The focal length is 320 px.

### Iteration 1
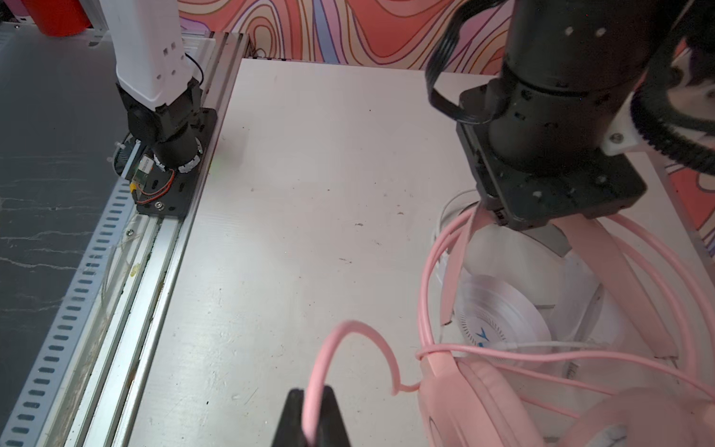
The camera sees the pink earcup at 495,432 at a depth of 17.6 centimeters.
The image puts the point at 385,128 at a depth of 55.3 centimeters.
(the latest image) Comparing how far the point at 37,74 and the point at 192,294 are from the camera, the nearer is the point at 192,294.

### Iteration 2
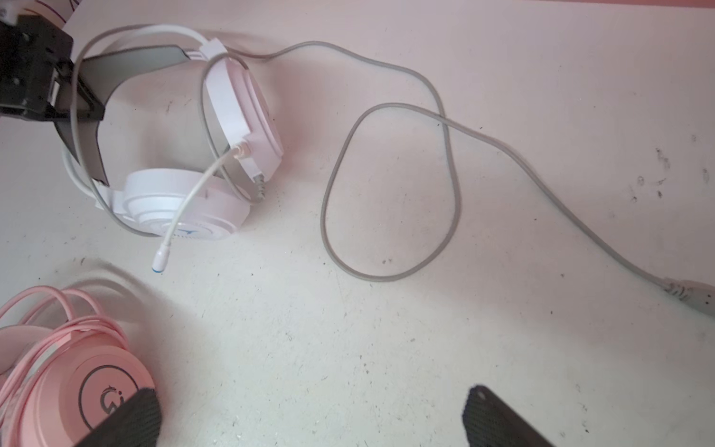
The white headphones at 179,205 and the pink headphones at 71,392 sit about 14.1 centimeters from each other.
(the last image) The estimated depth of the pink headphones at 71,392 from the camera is 19.5 centimeters.
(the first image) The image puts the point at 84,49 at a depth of 55.2 centimeters.
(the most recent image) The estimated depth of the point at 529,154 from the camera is 30.6 centimeters.
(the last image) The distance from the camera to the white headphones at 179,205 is 22.7 centimeters.
